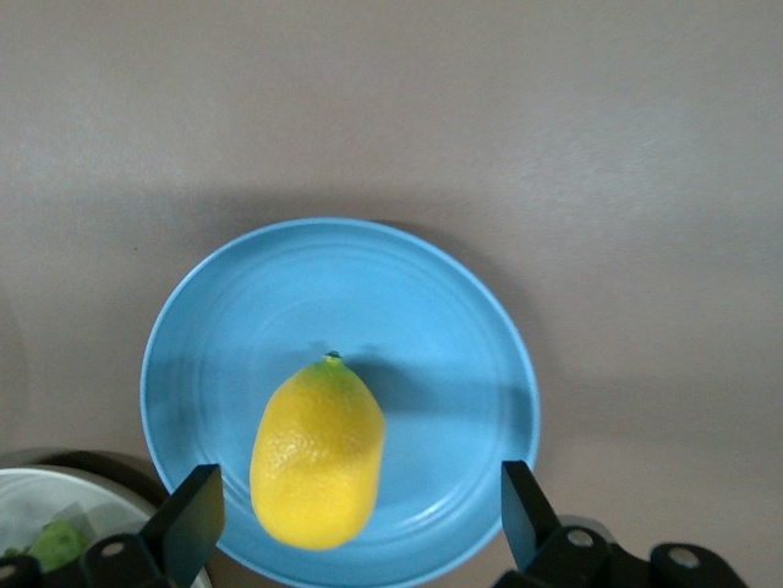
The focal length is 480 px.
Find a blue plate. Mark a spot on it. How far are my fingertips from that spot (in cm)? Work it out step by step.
Where the fingertips would meet: at (363, 468), depth ≈ 16.4 cm
Blue plate: at (295, 290), depth ≈ 24.1 cm
Forward = object depth − fingertip depth = 24.1 − 16.4 = 7.7 cm
Right of the fingertips ≈ -3.9 cm
Down from the fingertips ≈ -6.2 cm
Straight-line distance = √(forward² + right² + down²) = √(7.7² + (-3.9)² + (-6.2)²) = 10.6 cm
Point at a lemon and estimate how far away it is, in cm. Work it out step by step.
Location: (319, 440)
Opposite edges: (304, 548), (332, 352)
Apparent size = √((332 − 304)² + (548 − 352)²) = 198 px
True size ≈ 8.8 cm
Distance from the camera = focal length × true size ÷ apparent size = 480 × 8.8 ÷ 198 = 21.3 cm
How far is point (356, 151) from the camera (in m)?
0.232
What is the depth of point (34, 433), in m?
0.281
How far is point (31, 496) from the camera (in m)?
0.272
